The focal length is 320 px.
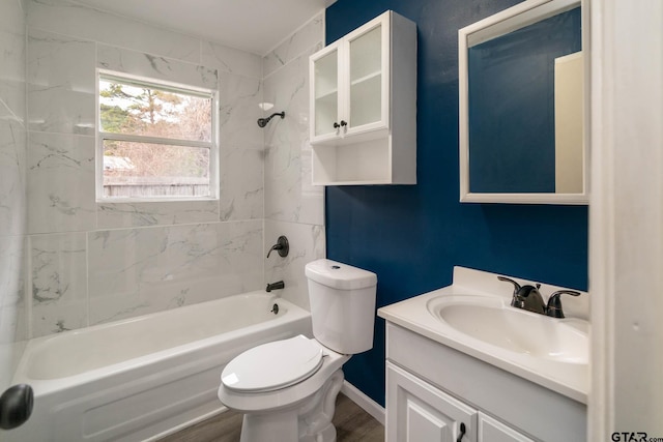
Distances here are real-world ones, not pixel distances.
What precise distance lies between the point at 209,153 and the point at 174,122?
33 centimetres

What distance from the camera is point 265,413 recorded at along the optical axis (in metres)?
1.34

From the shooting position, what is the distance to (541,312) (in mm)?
1086

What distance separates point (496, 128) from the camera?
1218mm

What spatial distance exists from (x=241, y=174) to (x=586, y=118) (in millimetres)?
2292

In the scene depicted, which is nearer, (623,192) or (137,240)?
(623,192)

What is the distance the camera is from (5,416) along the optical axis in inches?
20.3

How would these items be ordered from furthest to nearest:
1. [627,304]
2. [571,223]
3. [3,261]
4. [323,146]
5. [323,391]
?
[323,146] > [323,391] > [3,261] > [571,223] > [627,304]

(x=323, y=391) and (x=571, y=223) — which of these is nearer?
(x=571, y=223)

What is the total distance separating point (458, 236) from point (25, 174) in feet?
7.69

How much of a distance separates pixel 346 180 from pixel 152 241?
4.82ft

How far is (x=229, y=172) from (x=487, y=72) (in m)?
1.99

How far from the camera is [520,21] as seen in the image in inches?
44.3

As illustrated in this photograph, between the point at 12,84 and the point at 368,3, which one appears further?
the point at 368,3

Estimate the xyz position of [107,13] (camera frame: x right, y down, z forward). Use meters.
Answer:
(-1.46, -1.35, 2.07)

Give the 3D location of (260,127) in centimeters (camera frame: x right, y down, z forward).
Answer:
(-61, -81, 275)

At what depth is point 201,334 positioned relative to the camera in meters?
2.43

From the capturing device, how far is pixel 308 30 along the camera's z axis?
223 centimetres

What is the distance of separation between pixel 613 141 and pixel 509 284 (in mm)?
919

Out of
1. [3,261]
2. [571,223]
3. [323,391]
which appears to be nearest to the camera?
[571,223]

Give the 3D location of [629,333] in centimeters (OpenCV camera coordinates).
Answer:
(40, 15, 43)

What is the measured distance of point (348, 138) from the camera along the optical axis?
1.68 metres

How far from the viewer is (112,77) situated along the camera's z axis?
2150 millimetres
